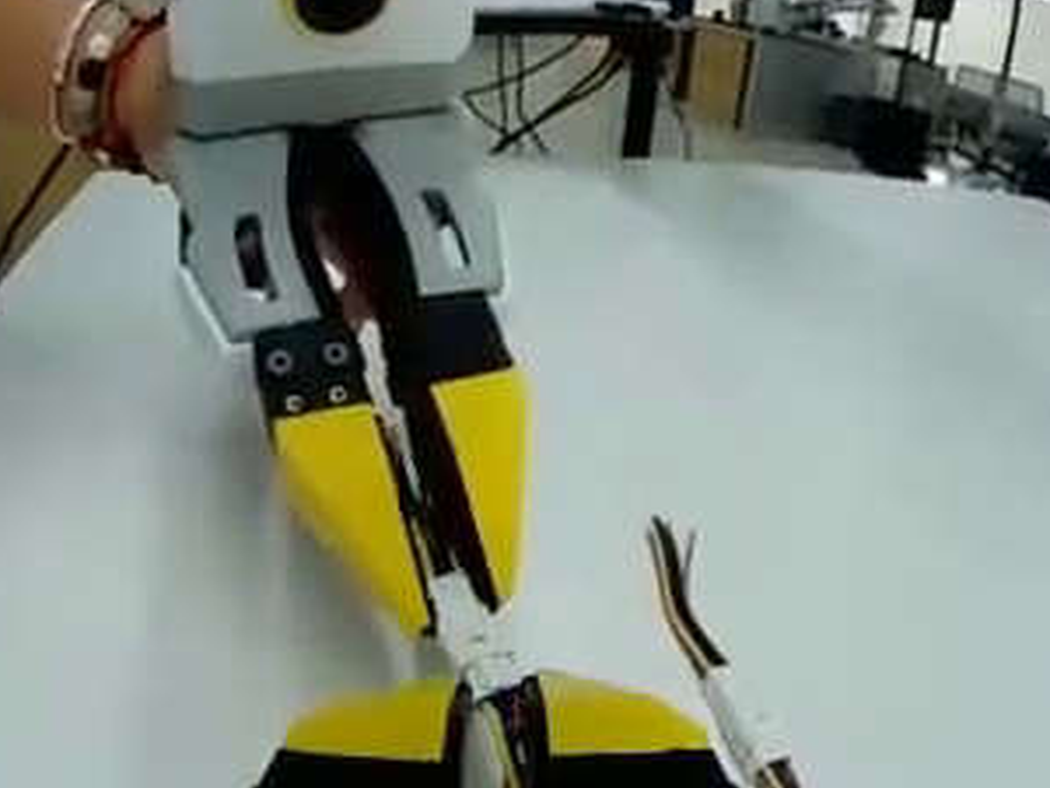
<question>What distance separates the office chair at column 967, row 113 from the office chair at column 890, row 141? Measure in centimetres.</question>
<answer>86.4 cm</answer>
